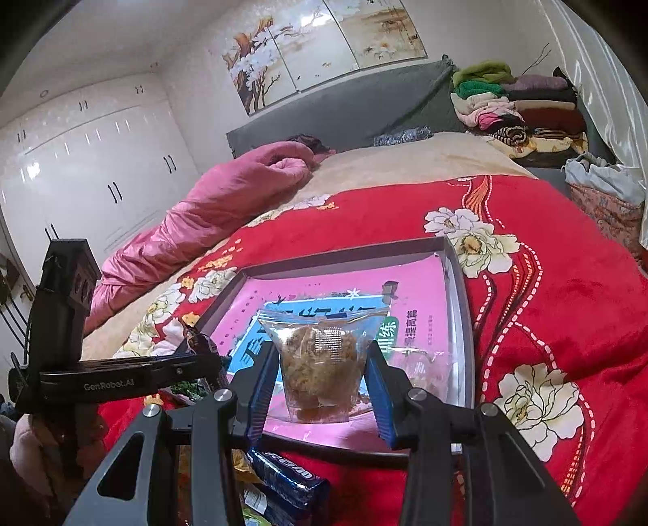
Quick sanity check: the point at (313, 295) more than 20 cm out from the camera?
yes
